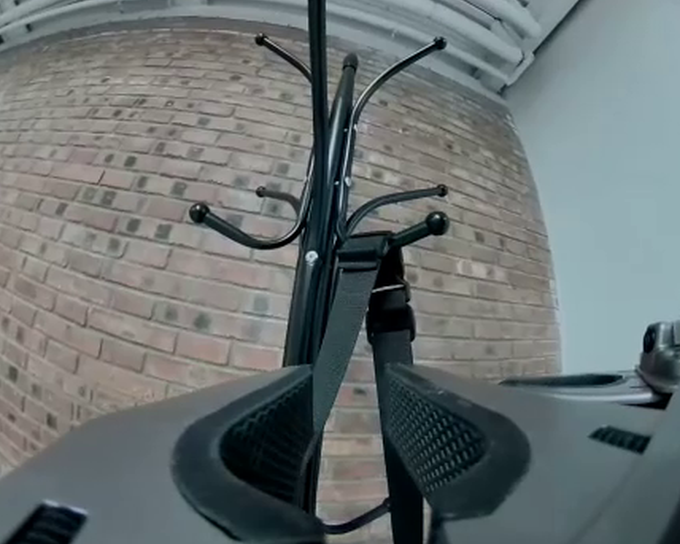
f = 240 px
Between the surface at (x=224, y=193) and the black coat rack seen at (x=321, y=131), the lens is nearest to the black coat rack seen at (x=321, y=131).
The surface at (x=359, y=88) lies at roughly 0.76 metres from the camera.
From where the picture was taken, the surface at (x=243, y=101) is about 0.63 metres away.
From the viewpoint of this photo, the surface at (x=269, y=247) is 0.24 metres away.
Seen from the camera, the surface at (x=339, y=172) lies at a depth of 0.26 metres.
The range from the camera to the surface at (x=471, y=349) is 0.60 metres.
